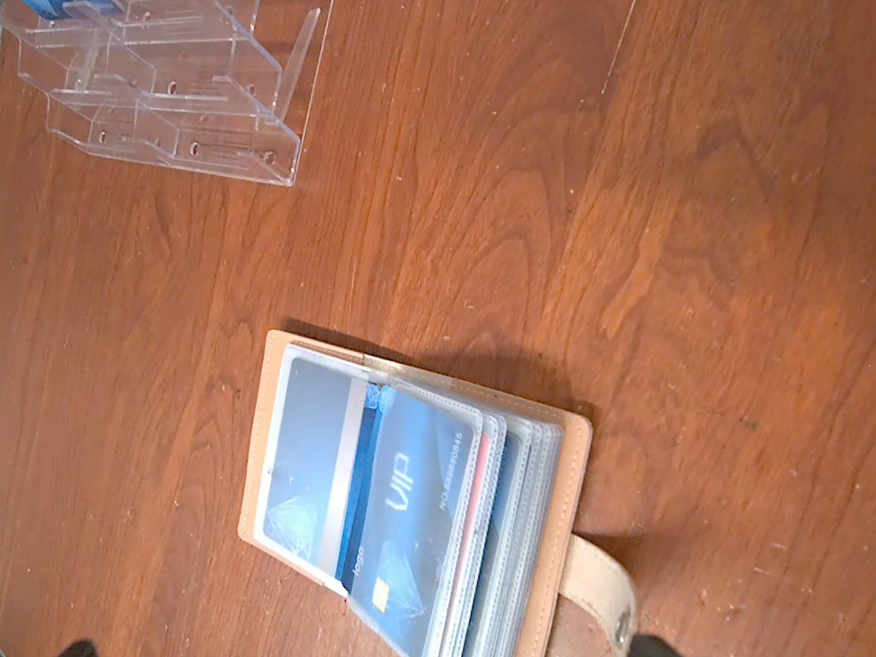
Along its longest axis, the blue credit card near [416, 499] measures 3.4 inches.
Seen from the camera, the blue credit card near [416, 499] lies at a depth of 8.7 inches.
